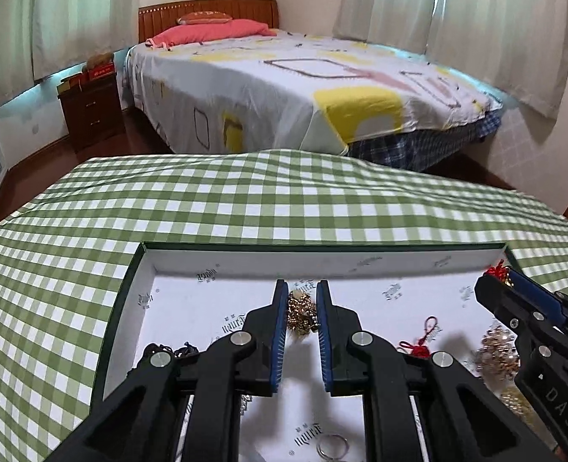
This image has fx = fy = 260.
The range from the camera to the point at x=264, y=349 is 7.7 centimetres.
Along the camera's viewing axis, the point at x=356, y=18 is 133.5 centimetres out.
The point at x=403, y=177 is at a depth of 34.8 centimetres.
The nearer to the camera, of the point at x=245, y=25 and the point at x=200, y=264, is the point at x=200, y=264.
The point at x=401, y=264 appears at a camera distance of 19.3 centimetres.
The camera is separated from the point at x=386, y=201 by 25.3 centimetres.
